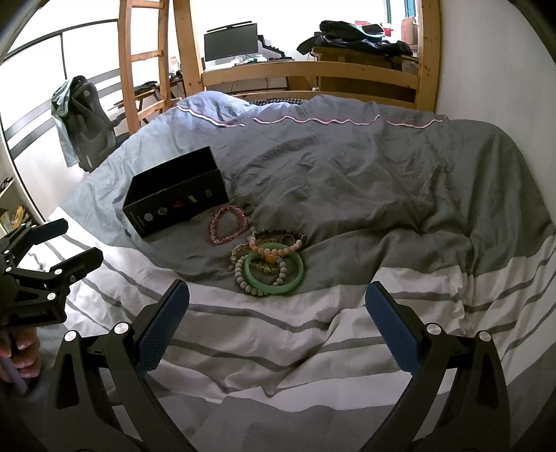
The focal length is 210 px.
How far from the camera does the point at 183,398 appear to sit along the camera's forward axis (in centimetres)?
14.3

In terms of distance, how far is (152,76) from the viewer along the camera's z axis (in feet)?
5.590

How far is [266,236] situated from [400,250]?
0.184 m

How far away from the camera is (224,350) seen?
187 millimetres

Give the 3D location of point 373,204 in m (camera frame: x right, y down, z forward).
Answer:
(0.140, -0.031, 0.293)

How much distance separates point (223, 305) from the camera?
0.210 m

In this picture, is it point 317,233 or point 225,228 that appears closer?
point 317,233

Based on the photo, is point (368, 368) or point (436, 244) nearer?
point (368, 368)

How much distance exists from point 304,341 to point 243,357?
2.49 inches

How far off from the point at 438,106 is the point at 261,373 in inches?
44.45

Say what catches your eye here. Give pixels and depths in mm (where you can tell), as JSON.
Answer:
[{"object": "pink bead bracelet", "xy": [228, 224]}, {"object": "duvet", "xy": [382, 181], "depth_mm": 319}, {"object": "green jade bangle", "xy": [299, 274]}, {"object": "open black box", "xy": [176, 193], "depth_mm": 300}, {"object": "small ring", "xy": [247, 207]}]

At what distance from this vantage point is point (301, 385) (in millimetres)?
144

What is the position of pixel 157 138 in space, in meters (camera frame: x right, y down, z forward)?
(-0.352, -0.255, 0.522)

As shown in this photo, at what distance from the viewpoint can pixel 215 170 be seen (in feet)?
1.009

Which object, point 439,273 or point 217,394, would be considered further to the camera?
point 439,273

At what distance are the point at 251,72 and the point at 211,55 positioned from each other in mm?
1296

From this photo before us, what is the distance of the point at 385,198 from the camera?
0.967 feet

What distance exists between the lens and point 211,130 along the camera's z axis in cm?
58.2
